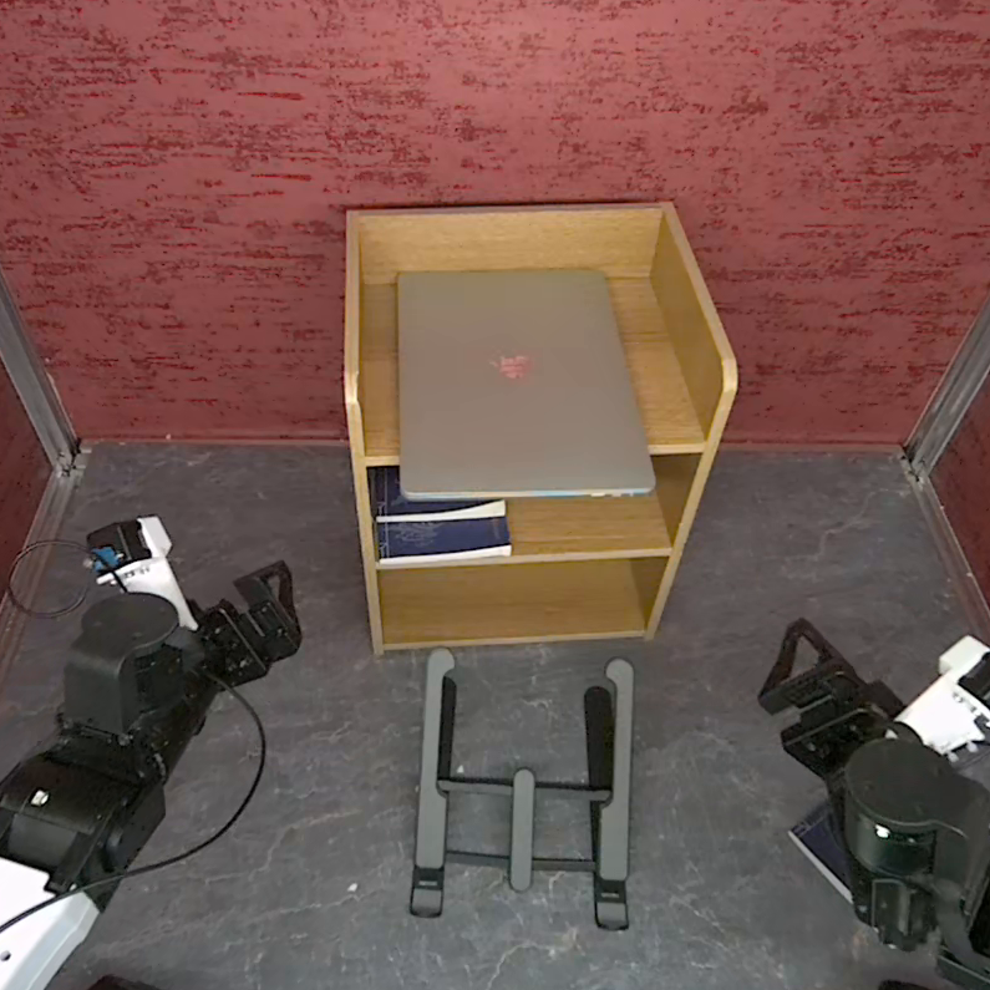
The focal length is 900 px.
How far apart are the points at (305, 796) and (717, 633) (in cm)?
50.2
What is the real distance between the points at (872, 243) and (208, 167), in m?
0.742
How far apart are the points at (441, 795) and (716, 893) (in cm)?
28.1
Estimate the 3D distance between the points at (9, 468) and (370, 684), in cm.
54.8
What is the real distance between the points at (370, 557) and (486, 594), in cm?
20.9
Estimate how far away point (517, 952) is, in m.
0.827
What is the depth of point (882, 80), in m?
0.885
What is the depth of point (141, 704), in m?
0.541
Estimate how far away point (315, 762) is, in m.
0.941
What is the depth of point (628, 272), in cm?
93.7
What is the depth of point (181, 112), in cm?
91.4
